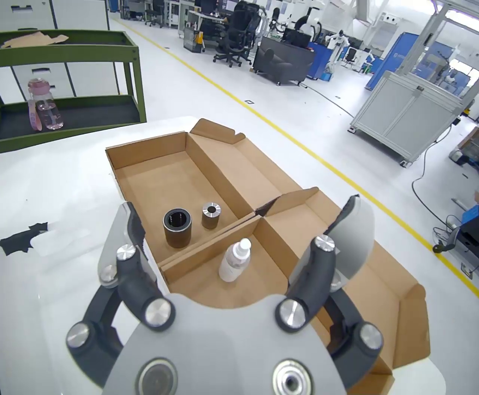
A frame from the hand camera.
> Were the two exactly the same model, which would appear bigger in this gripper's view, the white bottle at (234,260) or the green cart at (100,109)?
the white bottle
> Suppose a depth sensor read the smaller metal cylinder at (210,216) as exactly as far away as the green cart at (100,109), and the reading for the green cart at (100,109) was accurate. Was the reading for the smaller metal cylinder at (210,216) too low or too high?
too high
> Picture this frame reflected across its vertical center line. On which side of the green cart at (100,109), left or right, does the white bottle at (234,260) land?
left
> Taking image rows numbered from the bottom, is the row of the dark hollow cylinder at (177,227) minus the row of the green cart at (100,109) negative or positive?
negative
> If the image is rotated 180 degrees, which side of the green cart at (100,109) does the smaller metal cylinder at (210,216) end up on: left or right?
left
